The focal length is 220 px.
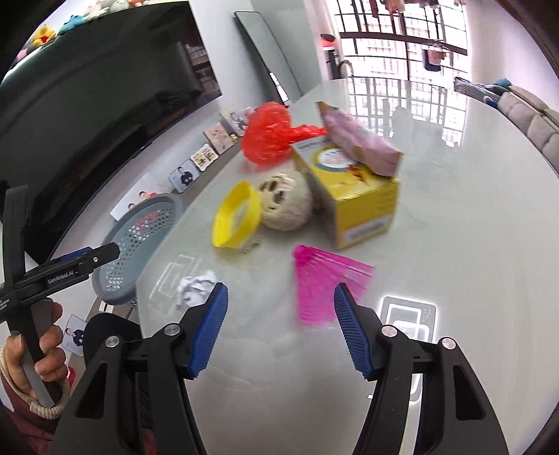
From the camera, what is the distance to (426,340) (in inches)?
4.98

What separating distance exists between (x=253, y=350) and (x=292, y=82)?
7.556 ft

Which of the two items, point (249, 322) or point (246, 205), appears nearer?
point (249, 322)

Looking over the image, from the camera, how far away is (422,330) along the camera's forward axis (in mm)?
132

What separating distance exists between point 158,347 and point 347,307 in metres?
0.084

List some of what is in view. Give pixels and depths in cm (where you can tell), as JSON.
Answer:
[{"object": "yellow box", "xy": [363, 196], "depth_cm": 15.2}, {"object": "round woven ball", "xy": [287, 200], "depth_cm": 19.5}, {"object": "red plastic bag", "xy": [271, 133], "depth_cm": 28.2}, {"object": "crumpled white paper", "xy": [196, 285], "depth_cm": 17.1}, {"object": "yellow ring", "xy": [232, 219]}]

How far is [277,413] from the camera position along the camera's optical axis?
12.0 cm

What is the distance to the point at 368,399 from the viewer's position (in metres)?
0.112

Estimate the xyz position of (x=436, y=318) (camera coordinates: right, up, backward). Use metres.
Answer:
(0.128, -0.066, -0.134)

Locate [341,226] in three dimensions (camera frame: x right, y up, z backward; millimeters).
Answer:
(49, 10, -172)

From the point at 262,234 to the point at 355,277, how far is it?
11.0 cm

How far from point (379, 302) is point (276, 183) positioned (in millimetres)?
146

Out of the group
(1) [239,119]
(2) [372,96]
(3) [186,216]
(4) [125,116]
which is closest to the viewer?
(3) [186,216]

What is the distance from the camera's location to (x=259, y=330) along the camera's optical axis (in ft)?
0.549

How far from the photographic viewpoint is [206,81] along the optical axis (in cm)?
102.2

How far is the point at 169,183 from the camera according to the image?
107.0 centimetres

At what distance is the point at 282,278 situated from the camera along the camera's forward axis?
19.5cm

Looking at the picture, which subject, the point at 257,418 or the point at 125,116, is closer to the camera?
the point at 257,418
